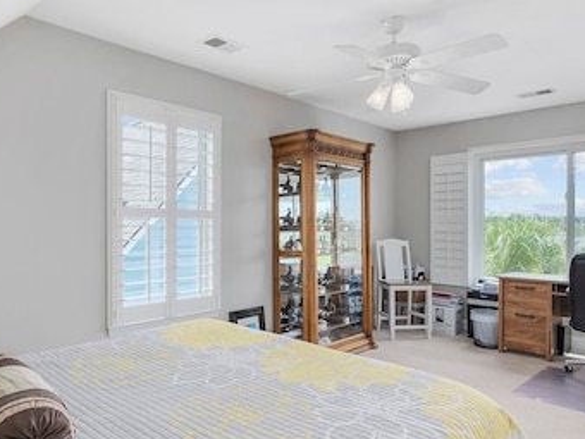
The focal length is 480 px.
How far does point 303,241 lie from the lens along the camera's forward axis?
4.50 metres

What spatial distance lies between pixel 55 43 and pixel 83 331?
6.20 ft

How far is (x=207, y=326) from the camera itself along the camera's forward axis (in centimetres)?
250

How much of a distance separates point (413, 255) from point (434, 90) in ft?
7.97

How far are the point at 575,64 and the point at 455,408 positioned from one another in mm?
3522

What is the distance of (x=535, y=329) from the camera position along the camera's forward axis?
15.9 ft

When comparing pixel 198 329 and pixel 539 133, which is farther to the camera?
pixel 539 133

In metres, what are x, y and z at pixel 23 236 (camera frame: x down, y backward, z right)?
(0.11, -2.81, -1.67)

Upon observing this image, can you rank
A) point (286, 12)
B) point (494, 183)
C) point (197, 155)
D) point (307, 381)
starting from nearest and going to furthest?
point (307, 381), point (286, 12), point (197, 155), point (494, 183)

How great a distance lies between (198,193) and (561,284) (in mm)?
3541

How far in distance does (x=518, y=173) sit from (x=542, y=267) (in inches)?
43.0

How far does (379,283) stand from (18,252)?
4073mm

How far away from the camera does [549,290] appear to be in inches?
188

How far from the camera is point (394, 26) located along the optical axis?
3053 millimetres

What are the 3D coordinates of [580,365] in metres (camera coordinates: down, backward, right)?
(1.34, -4.57, 2.59)

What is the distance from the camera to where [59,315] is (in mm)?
2953

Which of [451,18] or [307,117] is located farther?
[307,117]

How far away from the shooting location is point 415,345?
523cm

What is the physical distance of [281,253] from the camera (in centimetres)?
453

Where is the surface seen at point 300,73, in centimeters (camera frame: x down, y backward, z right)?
(-122, -405, 4)

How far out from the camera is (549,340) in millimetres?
4740

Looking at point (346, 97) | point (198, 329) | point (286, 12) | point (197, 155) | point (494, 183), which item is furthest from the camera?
point (494, 183)
